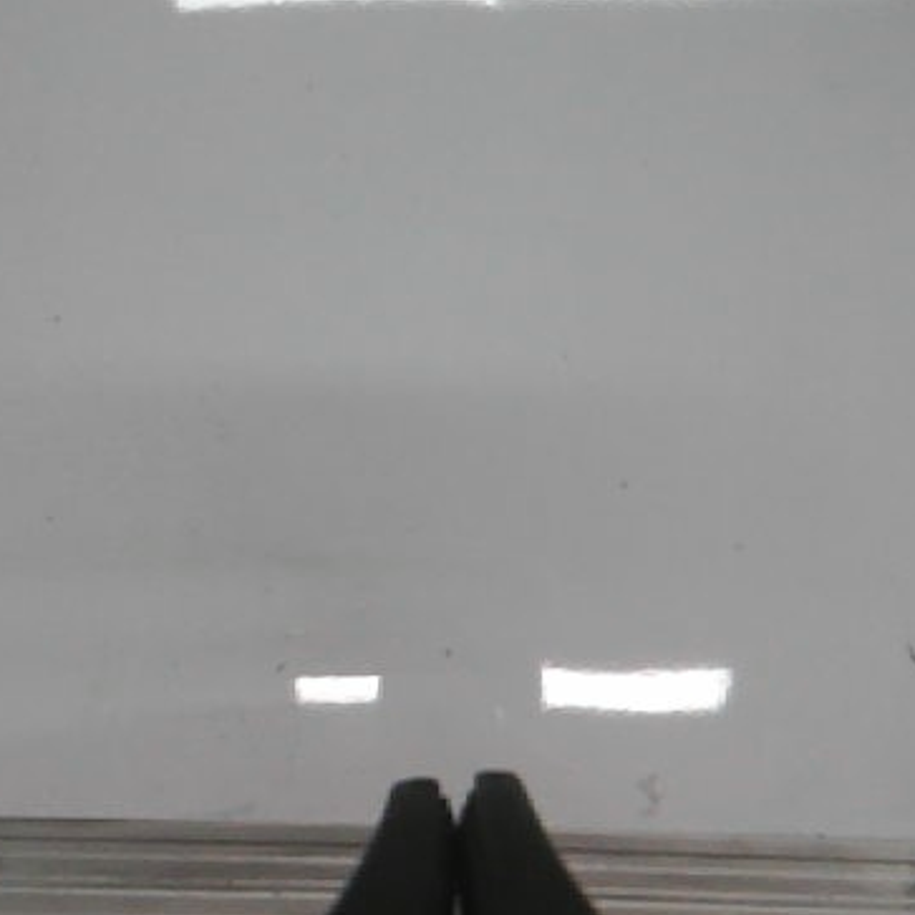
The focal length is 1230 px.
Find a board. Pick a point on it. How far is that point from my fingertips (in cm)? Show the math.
Where the fingertips would meet: at (463, 865), depth ≈ 11.7 cm
Board: at (447, 379), depth ≈ 16.8 cm
Ahead = object depth − fingertip depth = 16.8 − 11.7 = 5.1 cm
Right of the fingertips ≈ -0.2 cm
Down from the fingertips ≈ -5.3 cm
Total distance = √(ahead² + right² + down²) = √(5.1² + (-0.2)² + (-5.3)²) = 7.4 cm
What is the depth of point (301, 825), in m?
0.17
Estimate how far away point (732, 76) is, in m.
0.17
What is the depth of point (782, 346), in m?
0.17
